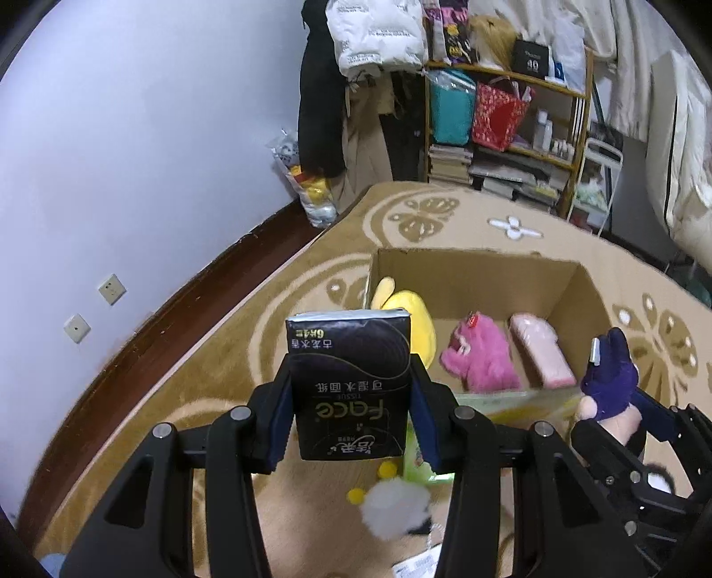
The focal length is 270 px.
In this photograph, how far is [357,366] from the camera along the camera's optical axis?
0.322 feet

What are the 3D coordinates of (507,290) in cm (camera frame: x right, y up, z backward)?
(17.4, 0.0, -27.5)

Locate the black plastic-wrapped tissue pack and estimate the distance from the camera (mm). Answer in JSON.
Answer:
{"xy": [349, 383], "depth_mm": 98}

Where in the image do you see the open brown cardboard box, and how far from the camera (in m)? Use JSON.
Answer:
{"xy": [481, 276], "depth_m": 0.265}

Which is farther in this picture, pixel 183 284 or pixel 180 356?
pixel 183 284

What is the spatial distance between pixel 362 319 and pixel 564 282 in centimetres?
28.8

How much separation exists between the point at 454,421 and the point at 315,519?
0.21m

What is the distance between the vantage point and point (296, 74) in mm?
951

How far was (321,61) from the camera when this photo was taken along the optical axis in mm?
753

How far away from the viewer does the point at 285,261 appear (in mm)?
1198

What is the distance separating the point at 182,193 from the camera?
0.83 metres

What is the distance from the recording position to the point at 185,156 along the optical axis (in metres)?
0.77

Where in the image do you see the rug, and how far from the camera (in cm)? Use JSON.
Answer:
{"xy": [276, 311], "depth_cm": 37.6}

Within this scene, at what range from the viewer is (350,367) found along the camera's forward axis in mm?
98

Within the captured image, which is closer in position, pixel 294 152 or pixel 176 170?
pixel 176 170

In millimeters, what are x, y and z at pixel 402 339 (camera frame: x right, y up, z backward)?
(18, -18, -99)

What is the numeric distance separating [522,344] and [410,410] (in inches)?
9.54

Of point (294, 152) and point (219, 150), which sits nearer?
point (219, 150)

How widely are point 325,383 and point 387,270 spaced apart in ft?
0.63

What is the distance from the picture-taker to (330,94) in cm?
84.6
